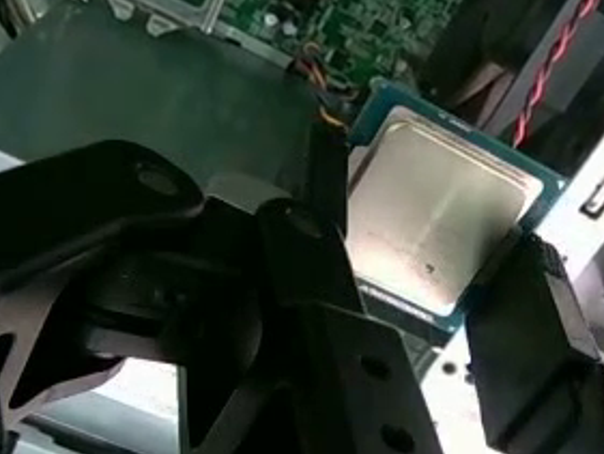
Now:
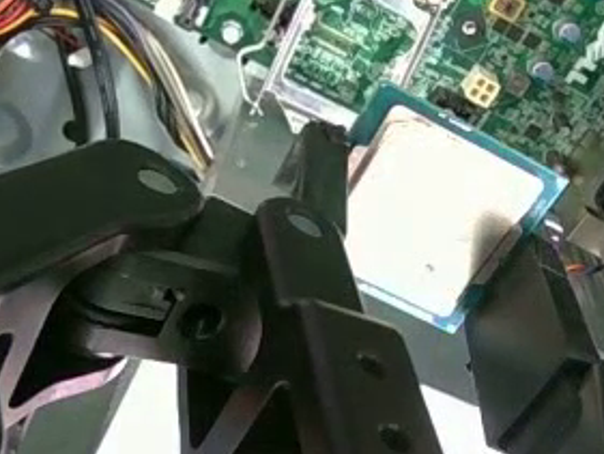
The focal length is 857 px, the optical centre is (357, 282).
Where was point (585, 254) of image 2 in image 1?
hidden
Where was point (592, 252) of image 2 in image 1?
hidden
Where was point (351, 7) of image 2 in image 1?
out of view
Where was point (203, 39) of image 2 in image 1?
out of view
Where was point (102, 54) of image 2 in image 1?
out of view
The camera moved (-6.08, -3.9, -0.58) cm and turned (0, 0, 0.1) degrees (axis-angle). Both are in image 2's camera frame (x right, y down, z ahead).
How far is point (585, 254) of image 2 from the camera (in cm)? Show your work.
Match in image 1: hidden, so can't triangulate
Estimated depth ≈ 33.3 cm
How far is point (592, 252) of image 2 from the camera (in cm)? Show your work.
Match in image 1: hidden, so can't triangulate
Estimated depth ≈ 33.2 cm
